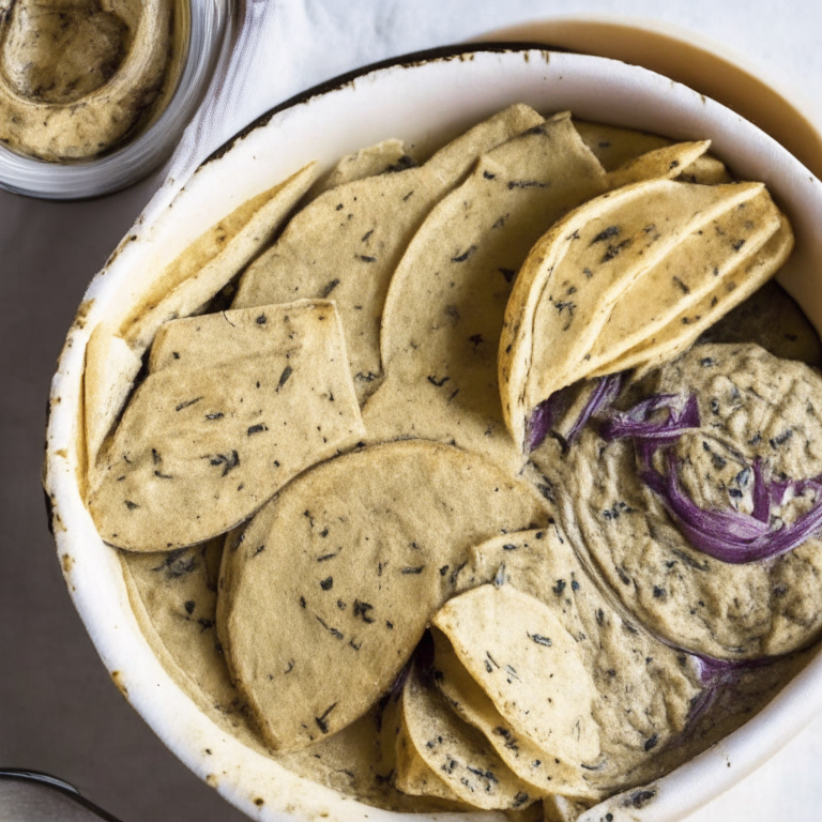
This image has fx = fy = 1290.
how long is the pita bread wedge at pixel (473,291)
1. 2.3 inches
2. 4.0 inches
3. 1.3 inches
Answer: 2. 4.0 inches
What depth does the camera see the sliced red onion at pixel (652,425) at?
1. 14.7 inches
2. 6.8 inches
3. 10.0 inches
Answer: 1. 14.7 inches
